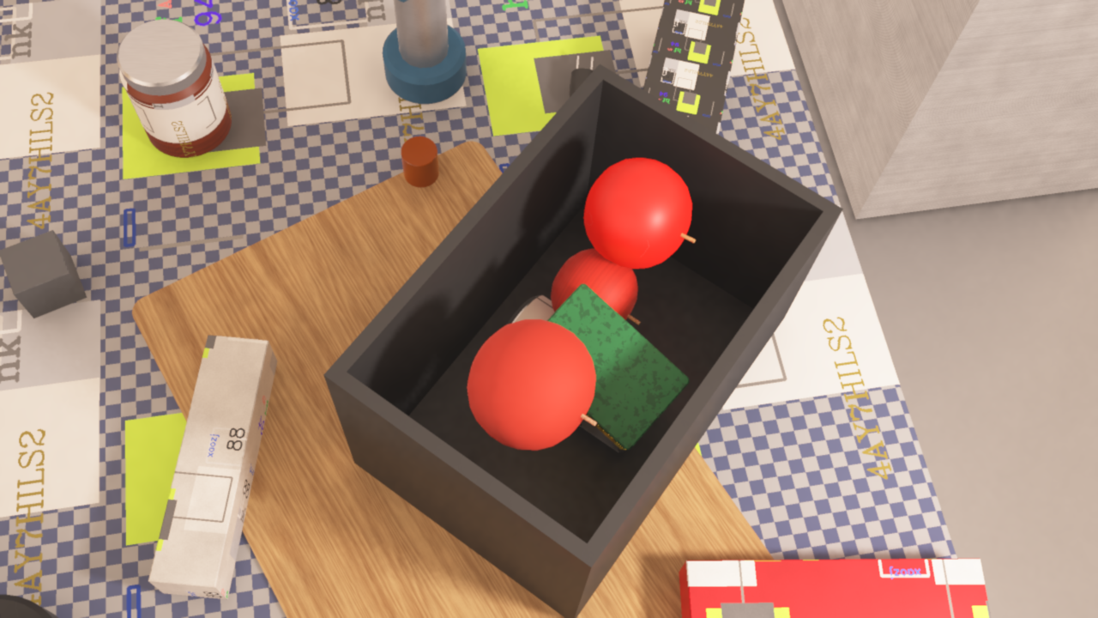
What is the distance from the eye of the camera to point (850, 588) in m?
0.777

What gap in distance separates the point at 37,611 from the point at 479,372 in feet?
1.151

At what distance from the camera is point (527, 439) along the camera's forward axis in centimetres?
67.5

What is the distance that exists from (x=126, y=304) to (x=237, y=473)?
195 mm

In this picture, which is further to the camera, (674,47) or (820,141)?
(820,141)

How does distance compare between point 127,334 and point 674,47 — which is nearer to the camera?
point 127,334

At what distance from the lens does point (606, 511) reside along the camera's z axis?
2.714 feet

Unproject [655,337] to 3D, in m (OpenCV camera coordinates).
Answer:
(0.085, 0.023, 0.892)

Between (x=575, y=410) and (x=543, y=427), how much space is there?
0.074 feet

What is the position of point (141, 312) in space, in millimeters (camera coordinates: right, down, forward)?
(-323, 2, 885)

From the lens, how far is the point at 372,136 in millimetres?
971

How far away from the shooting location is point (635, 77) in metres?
1.012

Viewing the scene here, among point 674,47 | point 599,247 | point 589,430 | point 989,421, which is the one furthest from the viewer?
point 989,421

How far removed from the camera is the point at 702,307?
35.65 inches

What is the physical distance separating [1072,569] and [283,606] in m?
1.290

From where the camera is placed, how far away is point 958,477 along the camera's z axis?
5.561 feet

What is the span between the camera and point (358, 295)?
0.900 metres
